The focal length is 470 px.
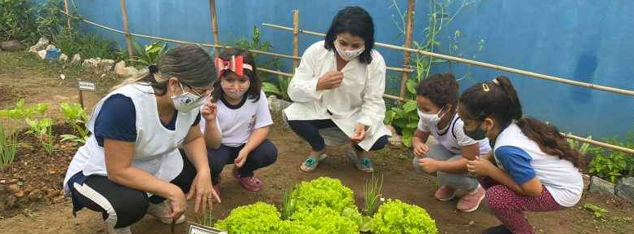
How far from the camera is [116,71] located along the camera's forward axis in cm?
743

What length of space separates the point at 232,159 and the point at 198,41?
4059 mm

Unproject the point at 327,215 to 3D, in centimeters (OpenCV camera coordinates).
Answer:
(6, 60, 286)

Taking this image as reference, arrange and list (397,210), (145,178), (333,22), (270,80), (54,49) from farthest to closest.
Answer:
(54,49) > (270,80) > (333,22) > (397,210) > (145,178)

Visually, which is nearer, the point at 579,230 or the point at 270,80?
the point at 579,230

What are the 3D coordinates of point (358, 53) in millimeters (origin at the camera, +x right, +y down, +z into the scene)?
(331, -511, 3765)

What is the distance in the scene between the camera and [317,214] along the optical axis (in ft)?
9.45

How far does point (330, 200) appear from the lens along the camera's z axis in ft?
10.3

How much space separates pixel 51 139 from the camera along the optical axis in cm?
404

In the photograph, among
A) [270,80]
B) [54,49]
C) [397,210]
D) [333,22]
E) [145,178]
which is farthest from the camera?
[54,49]

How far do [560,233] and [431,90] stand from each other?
1.46 m

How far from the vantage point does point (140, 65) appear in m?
7.50

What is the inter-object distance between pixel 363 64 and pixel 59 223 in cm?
256

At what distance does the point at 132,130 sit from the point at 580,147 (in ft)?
13.2

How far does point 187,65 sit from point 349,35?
1.58 m

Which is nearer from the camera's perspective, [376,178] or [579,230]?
[579,230]

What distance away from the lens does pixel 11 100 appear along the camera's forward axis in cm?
589

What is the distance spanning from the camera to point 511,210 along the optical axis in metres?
2.96

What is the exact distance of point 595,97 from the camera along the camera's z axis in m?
4.38

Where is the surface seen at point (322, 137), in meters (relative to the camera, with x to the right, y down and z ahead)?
(0.05, 0.19, 4.28)

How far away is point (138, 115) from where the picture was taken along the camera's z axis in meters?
2.44

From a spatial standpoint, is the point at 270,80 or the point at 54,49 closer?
the point at 270,80

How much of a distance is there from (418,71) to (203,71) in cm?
301
